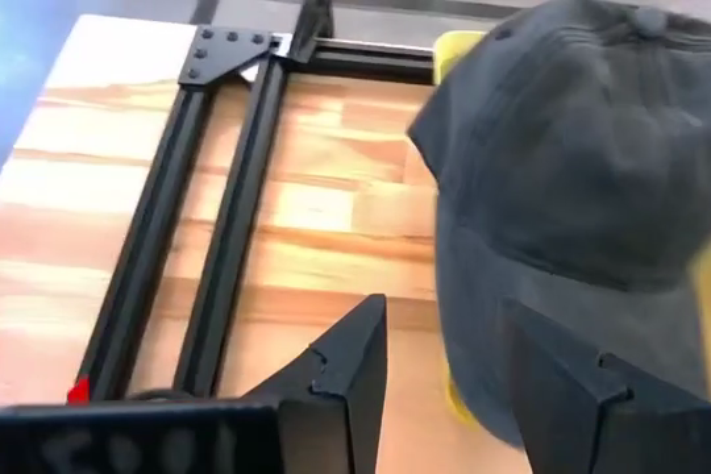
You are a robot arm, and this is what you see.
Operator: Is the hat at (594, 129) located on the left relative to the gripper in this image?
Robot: no
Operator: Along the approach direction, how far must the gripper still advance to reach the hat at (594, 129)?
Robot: Approx. 68 mm.
